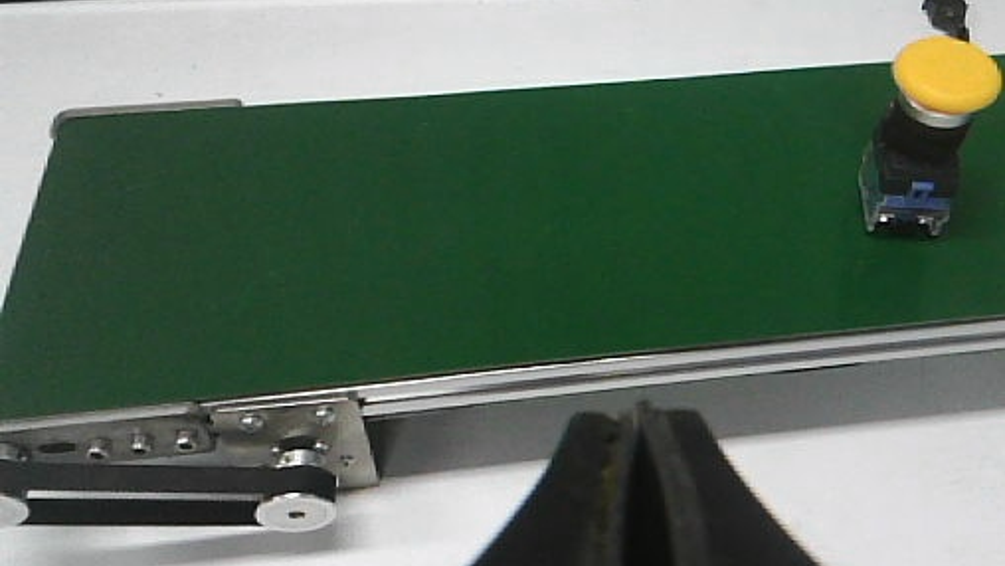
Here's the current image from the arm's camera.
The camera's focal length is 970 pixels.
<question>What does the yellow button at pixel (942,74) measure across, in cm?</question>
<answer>3.9 cm wide.</answer>
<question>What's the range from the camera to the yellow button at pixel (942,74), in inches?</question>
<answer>That's 13.8 in.</answer>
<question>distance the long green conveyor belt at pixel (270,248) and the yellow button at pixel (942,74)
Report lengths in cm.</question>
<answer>approx 26.1 cm</answer>
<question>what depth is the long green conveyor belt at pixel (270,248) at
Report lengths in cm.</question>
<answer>About 37.7 cm.</answer>
